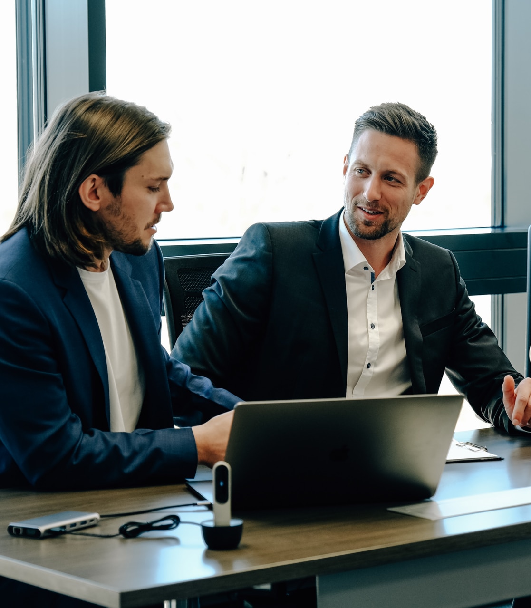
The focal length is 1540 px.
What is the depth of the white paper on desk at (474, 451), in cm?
233.3
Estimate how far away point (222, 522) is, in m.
1.92
